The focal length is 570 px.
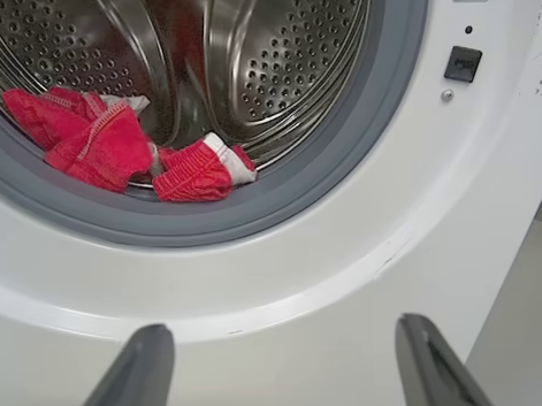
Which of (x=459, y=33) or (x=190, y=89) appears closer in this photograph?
(x=459, y=33)

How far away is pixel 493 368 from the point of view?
75.6cm

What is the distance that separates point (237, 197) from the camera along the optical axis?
1.339 feet

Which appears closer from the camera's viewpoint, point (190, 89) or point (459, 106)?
point (459, 106)

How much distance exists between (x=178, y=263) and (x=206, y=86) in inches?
11.11

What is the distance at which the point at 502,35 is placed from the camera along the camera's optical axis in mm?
352

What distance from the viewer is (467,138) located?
383 mm

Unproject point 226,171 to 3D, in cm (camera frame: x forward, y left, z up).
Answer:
(41.7, 3.3, 2.2)

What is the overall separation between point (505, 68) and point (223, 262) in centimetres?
23.6

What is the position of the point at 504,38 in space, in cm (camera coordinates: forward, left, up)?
(35.3, -14.9, 10.5)

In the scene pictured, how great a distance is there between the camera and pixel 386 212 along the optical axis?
40.5 centimetres

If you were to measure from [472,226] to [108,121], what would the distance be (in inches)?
10.97

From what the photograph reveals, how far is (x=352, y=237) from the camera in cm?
41.2

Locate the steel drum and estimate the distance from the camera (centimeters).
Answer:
[279, 5], 60.6 centimeters

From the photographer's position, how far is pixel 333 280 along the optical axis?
423 mm

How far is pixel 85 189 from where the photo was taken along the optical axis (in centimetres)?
39.8

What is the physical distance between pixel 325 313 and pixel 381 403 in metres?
0.126
